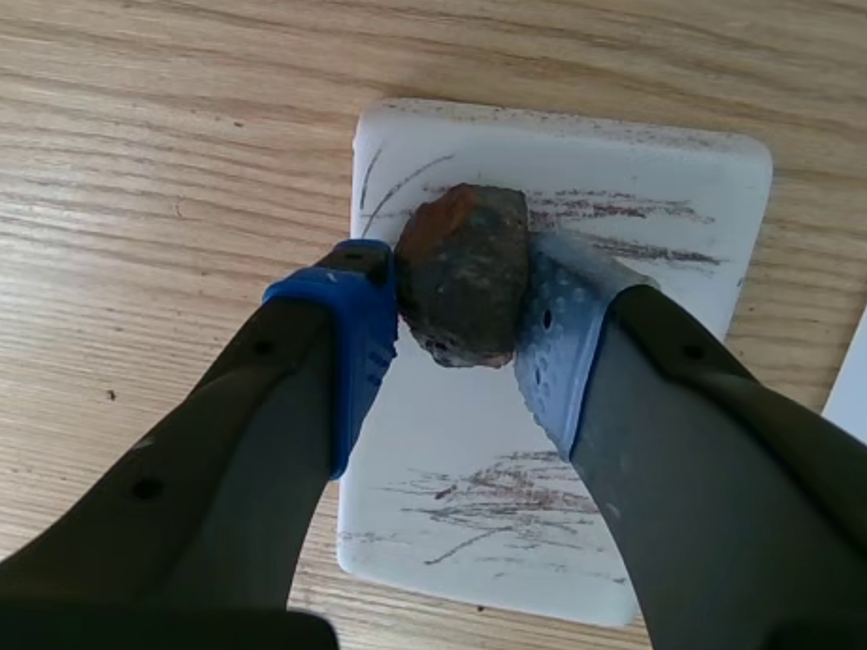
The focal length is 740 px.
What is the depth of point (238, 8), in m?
0.120
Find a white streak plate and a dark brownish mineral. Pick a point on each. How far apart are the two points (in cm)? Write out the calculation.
White streak plate: pixel (549, 539), depth ≈ 14.3 cm
Dark brownish mineral: pixel (464, 274), depth ≈ 12.6 cm
Offset across the image ≈ 5.5 cm
Depth offset = 14.3 - 12.6 = 1.7 cm
Total distance = √(offset across the image² + depth offset²) = √(5.5² + 1.7²) = 5.8 cm
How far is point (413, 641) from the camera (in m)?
0.183
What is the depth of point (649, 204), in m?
0.109
